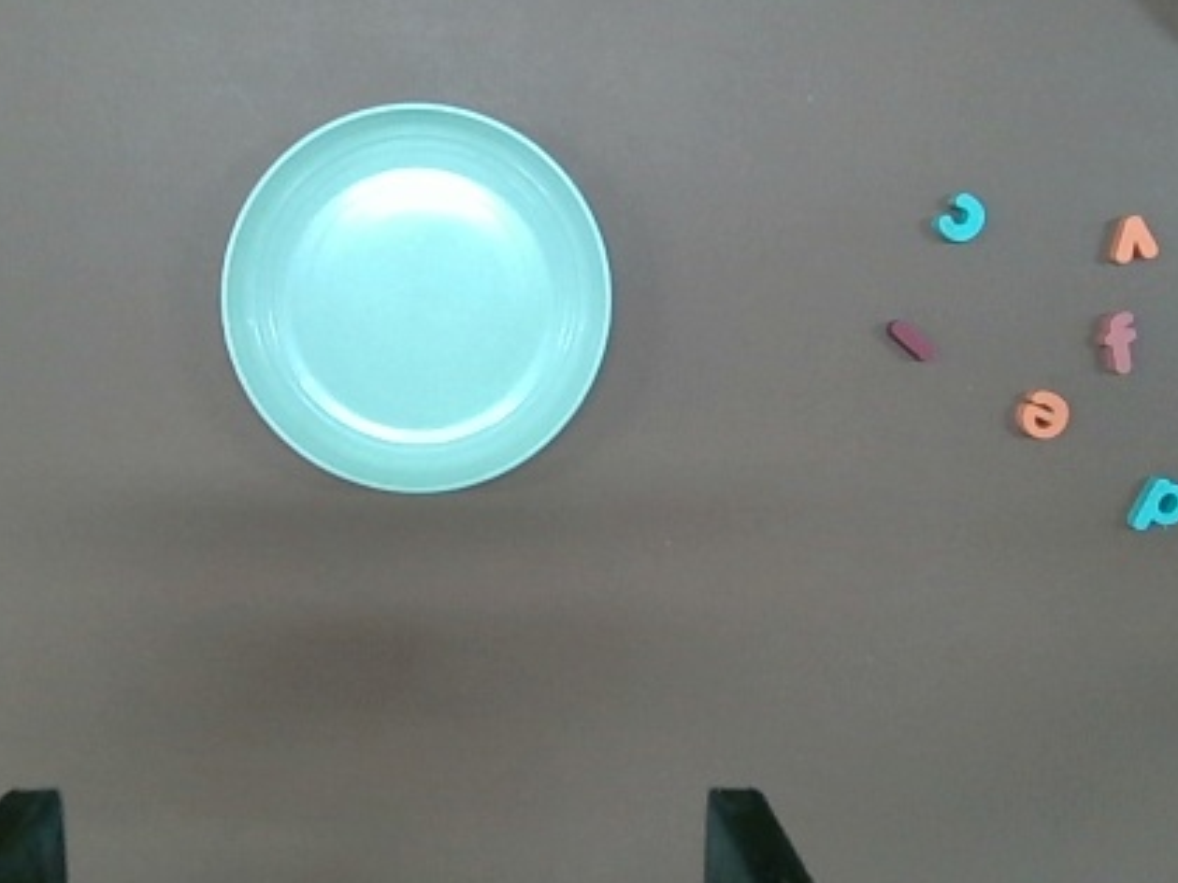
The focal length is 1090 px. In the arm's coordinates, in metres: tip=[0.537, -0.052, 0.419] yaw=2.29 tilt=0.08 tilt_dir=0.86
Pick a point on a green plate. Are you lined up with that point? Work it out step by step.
Green plate: pixel (416, 298)
Spot straight below the gripper: (429, 390)
Error right in the picture ~ -0.006 m
Error up in the picture ~ 0.048 m
Picture right, in the arm's axes = (cos(yaw), sin(yaw)) = (cos(2.29), sin(2.29)) = (-0.659, 0.752)
Picture up, in the arm's axes = (-sin(yaw), cos(yaw)) = (-0.752, -0.659)
Move = error right * picture right + error up * picture up = -0.006 * (-0.659, 0.752) + 0.048 * (-0.752, -0.659) = (-0.032, -0.036) m
Goal = tip + move = (0.537, -0.052) + (-0.032, -0.036) = (0.505, -0.088) m
Distance to move = sqrt((-0.032)**2 + (-0.036)**2) = 0.048 m
Lined up (within 0.02 m)? 0.048 >= 0.02, so no
